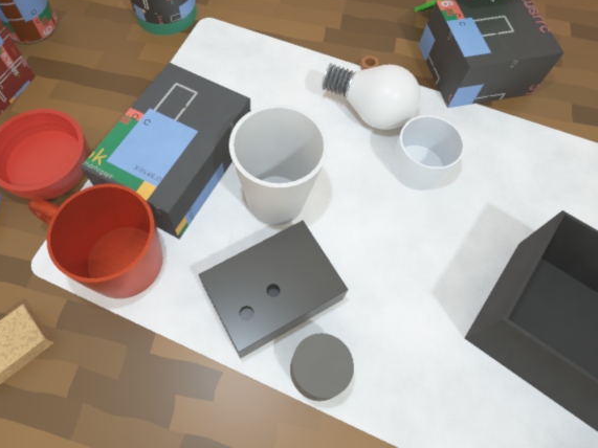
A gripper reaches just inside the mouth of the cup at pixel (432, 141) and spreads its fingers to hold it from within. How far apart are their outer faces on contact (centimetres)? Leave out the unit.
4.9

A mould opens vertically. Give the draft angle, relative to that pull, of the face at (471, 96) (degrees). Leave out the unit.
0

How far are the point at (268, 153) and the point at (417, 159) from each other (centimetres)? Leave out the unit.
14.0

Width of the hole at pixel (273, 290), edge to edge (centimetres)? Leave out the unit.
1.0

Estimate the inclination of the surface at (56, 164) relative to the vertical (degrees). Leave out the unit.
90

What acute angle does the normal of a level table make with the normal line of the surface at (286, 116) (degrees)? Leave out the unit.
83

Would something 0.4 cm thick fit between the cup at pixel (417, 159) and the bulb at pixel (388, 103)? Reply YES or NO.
YES.

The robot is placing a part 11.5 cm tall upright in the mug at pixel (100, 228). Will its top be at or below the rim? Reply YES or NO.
NO.

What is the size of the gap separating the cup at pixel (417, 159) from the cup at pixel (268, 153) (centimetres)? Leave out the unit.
7.6

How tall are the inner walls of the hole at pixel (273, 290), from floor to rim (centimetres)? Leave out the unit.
1.2

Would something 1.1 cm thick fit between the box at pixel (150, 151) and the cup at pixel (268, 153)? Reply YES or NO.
YES.

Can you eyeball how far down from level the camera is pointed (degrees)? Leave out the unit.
66

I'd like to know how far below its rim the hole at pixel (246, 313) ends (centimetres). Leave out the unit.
0.7

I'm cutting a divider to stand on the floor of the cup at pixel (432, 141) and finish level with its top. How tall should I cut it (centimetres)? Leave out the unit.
4.0

